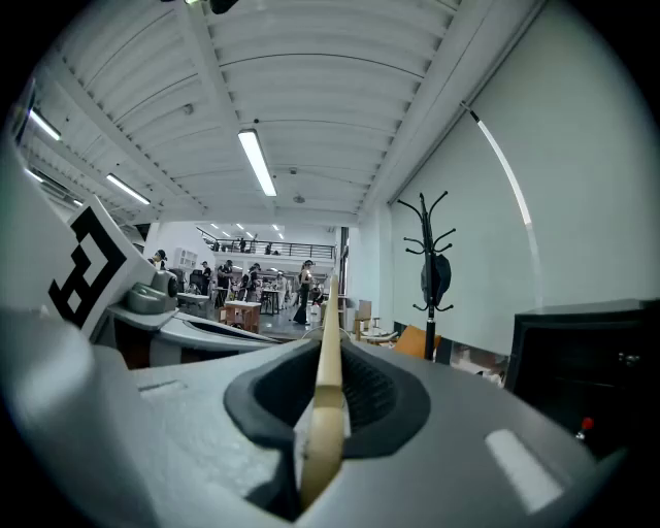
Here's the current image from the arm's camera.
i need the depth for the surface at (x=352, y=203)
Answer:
around 314 cm
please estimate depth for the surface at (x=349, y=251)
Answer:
around 407 cm
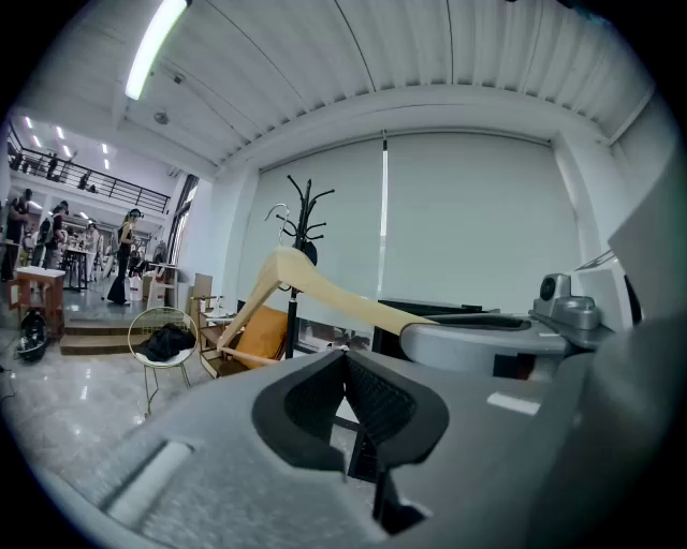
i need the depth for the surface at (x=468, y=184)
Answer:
around 100 cm
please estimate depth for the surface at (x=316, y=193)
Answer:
around 154 cm
